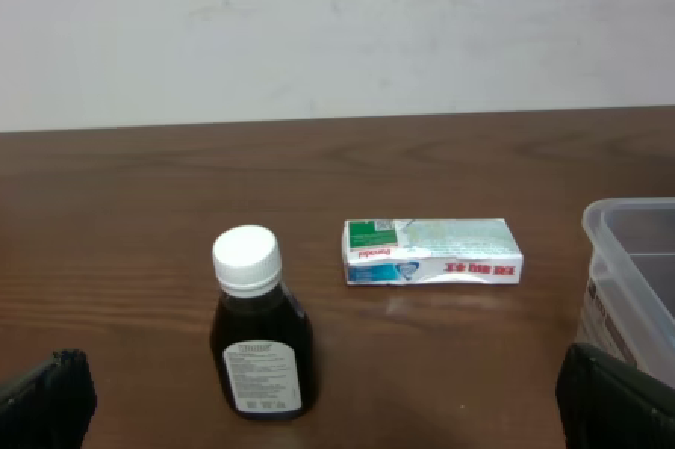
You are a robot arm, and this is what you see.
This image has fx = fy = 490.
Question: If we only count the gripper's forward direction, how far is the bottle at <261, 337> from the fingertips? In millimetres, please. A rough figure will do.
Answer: 109mm

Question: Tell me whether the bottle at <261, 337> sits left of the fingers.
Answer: yes

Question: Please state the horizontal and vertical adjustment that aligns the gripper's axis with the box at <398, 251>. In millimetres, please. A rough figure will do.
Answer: 58mm right, 109mm down

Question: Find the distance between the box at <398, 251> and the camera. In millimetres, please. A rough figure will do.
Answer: 335mm

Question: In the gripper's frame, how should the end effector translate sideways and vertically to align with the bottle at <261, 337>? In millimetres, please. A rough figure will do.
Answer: 25mm left, 90mm down

